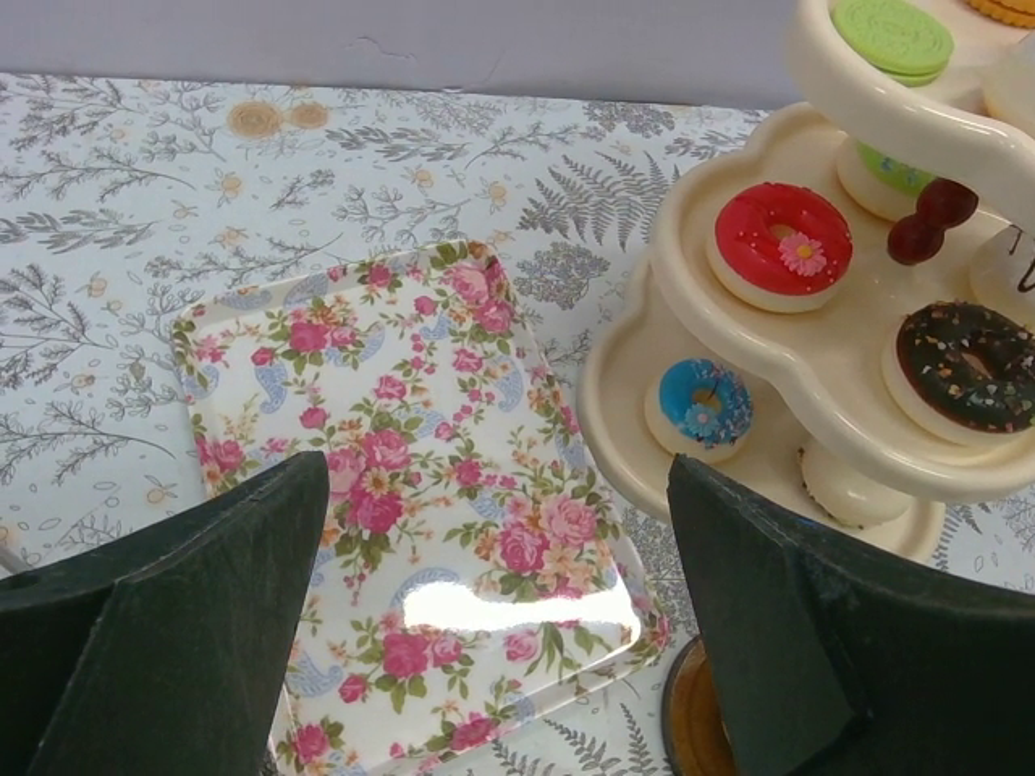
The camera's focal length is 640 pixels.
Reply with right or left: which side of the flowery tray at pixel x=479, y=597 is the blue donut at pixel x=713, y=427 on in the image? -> Right
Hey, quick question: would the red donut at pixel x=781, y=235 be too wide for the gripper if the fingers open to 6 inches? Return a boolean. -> False
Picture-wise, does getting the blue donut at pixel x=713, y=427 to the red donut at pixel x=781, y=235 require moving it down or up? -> Up
